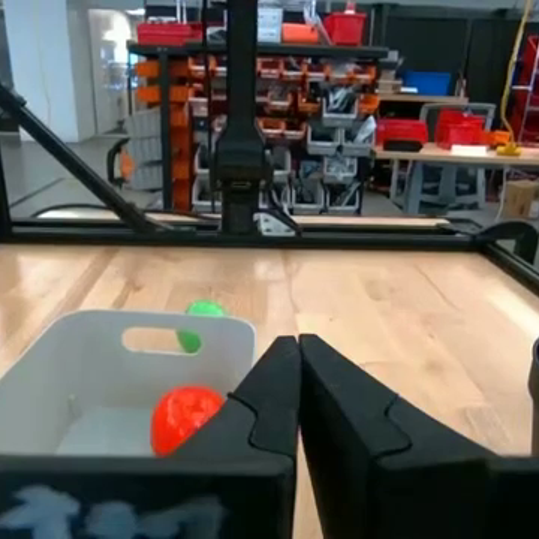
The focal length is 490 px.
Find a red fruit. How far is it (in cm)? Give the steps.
Location: (190, 403)
Endpoints: (152, 438), (207, 388)
Apparent size = √((207 - 152)² + (438 - 388)²) = 74 px
Actual size ≈ 4.5 cm
Depth = focal length · actual size / apparent size = 490 · 4.5 / 74 = 29.8 cm
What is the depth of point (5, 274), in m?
0.596
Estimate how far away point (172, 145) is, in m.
2.454
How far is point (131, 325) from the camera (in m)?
0.337
